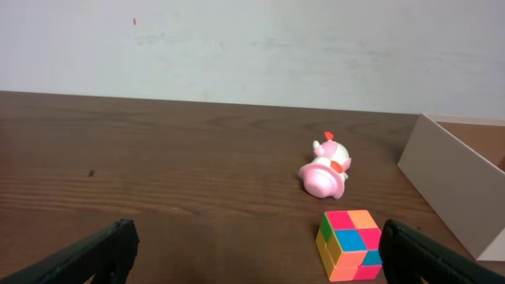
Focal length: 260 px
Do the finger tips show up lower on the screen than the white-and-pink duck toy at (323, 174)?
yes
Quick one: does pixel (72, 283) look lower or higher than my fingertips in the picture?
lower
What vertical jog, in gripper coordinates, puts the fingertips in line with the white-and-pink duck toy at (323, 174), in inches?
down by 4.5in
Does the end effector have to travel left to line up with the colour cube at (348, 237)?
no
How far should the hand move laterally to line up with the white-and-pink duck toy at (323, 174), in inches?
right by 3.6in
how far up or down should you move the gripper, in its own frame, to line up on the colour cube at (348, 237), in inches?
down by 4.6in
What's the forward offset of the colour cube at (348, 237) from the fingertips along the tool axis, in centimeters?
approximately 10.9cm
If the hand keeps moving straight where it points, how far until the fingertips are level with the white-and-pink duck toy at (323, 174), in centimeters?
approximately 21.6cm
